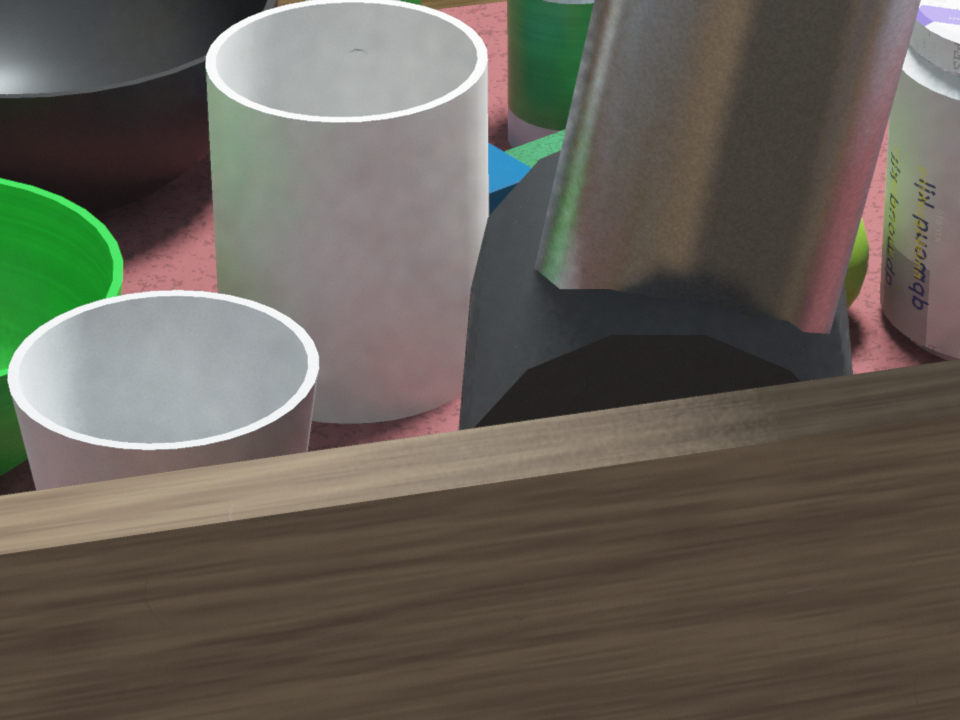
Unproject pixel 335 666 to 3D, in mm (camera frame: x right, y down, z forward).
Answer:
(-28, 59, 720)

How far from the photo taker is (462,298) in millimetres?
1224

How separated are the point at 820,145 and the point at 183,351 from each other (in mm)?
244

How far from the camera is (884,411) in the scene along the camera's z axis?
0.729 metres

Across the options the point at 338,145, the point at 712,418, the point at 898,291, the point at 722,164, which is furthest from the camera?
the point at 898,291

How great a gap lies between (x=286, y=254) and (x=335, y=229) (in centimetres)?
2.0

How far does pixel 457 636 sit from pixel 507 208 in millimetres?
364

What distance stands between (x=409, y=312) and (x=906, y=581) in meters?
0.482

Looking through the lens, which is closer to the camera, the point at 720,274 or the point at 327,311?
the point at 720,274

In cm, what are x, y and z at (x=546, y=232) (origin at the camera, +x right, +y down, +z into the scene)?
(1.8, -3.5, 101.1)

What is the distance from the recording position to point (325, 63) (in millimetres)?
1256

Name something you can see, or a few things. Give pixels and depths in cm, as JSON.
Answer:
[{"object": "mug", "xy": [354, 191], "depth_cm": 118.3}]

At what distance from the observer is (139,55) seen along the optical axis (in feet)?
4.652

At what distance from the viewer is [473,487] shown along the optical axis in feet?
2.319

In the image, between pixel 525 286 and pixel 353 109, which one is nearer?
pixel 525 286

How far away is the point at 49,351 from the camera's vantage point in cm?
110.0

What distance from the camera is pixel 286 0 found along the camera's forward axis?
321.4 cm

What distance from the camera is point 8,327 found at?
124.5 centimetres
